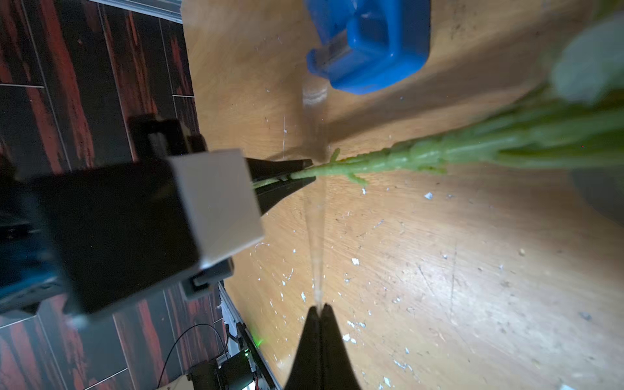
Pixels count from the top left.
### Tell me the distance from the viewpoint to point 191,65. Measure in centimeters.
52.2

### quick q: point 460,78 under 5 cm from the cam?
No

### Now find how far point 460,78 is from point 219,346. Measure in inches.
39.0

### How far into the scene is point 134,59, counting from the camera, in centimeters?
54.1

